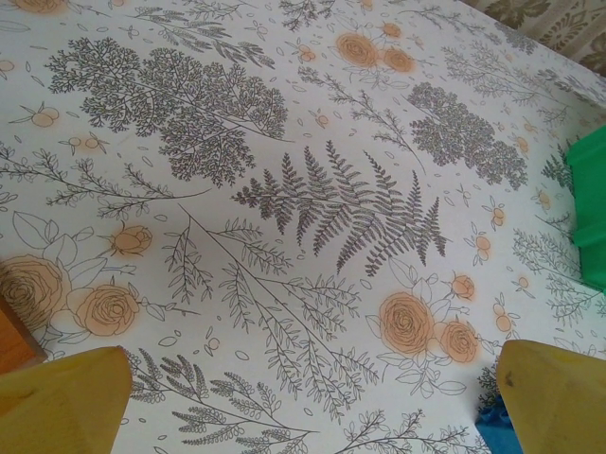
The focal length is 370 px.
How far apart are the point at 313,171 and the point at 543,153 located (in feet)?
0.80

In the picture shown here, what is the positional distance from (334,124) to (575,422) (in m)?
0.25

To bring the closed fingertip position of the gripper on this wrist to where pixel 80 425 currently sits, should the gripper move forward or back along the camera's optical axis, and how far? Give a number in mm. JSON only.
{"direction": "back", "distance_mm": 17}

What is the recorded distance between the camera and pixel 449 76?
35.5cm

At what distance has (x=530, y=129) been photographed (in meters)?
0.36

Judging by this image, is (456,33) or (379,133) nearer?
(379,133)

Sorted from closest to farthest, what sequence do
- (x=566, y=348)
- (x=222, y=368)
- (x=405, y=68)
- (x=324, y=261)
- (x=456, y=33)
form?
(x=222, y=368) < (x=324, y=261) < (x=566, y=348) < (x=405, y=68) < (x=456, y=33)

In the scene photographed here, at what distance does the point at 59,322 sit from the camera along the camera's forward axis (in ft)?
0.60

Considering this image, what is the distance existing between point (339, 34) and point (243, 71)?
107 millimetres

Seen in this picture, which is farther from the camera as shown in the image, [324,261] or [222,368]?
[324,261]

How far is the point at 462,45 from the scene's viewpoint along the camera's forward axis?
382 millimetres

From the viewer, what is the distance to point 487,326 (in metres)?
0.26

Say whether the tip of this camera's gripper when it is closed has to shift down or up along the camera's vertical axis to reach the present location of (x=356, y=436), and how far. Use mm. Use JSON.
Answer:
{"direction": "down", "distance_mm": 82}

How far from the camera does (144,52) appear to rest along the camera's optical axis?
258mm

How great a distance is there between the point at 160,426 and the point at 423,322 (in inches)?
6.55

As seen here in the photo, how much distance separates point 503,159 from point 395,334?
20.3cm

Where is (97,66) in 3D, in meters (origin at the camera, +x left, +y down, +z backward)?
(0.139, -0.107, -0.243)

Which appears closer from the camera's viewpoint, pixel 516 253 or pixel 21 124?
pixel 21 124

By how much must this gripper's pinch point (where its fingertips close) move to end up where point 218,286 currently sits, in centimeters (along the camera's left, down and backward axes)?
(5.2, -0.1, -11.8)

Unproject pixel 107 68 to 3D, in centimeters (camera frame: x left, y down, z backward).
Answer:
(13.3, -10.7, -24.5)

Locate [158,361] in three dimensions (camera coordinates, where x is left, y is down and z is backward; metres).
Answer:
(0.076, 0.069, -0.188)

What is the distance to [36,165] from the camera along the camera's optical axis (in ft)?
0.68

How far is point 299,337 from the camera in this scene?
0.21m

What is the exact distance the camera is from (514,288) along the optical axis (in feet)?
0.91

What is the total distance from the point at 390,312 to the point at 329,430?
80mm

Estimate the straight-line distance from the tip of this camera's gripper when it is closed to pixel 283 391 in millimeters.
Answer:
122

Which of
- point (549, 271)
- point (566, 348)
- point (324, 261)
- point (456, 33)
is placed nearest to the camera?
point (324, 261)
